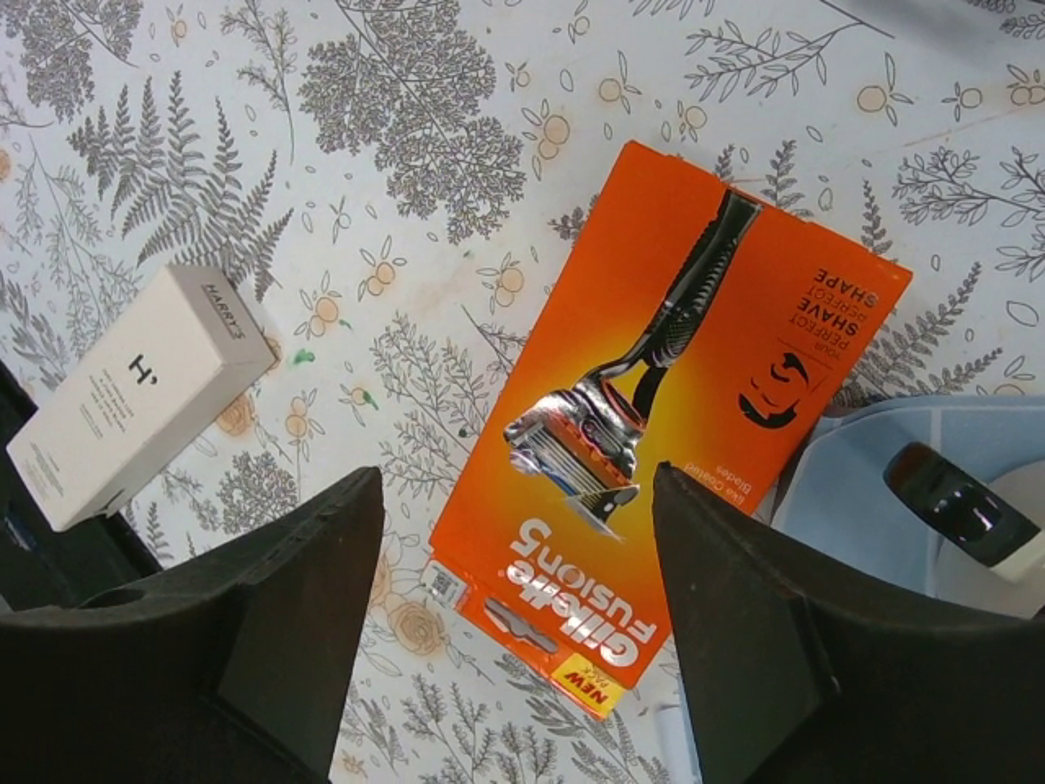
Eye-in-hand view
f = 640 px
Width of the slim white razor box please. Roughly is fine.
64 millimeters

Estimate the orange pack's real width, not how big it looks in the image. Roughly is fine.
98 millimeters

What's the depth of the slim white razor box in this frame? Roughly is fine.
289 millimeters

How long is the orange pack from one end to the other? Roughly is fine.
197 millimeters

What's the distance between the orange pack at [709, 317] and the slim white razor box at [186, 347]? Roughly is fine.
228 millimeters

